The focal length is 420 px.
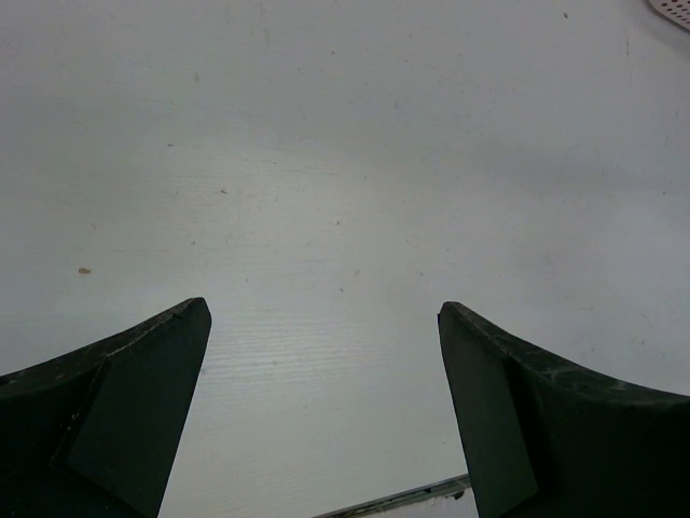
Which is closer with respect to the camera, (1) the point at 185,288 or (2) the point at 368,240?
(1) the point at 185,288

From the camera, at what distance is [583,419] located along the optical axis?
62mm

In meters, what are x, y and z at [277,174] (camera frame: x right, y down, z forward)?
(-0.046, -0.069, 0.328)

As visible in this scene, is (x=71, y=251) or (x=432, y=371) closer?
(x=71, y=251)

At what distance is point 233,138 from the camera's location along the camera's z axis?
0.312 meters

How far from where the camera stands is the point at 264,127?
322 mm

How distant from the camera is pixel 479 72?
40.9cm

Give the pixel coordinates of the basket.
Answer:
[671, 9]

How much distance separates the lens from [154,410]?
0.357ft

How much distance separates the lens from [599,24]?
482 mm

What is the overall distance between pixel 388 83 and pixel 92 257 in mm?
271

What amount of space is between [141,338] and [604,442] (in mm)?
97

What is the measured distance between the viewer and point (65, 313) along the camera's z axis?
0.271 metres

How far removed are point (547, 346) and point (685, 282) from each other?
28.0cm

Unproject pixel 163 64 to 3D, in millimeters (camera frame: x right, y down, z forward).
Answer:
(-120, -137, 290)

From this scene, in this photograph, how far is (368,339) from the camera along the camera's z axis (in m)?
0.366

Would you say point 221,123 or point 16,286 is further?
point 221,123

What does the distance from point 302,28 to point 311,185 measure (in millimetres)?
123
